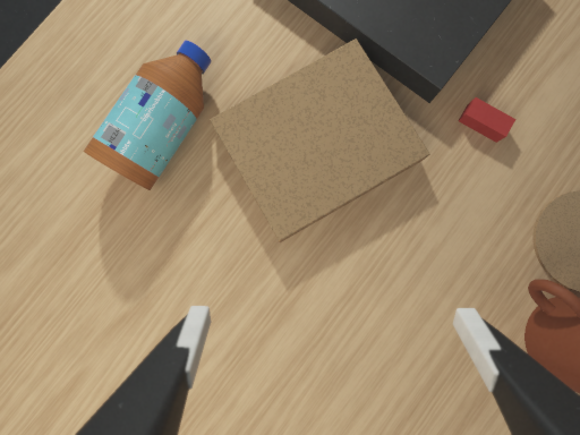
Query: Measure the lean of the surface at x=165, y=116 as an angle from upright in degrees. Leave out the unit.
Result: 48
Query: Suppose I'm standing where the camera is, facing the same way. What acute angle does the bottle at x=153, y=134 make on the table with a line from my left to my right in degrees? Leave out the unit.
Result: 59
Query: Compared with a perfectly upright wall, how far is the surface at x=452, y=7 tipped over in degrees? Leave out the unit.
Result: 90
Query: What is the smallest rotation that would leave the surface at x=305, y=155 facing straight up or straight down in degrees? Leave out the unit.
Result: 0
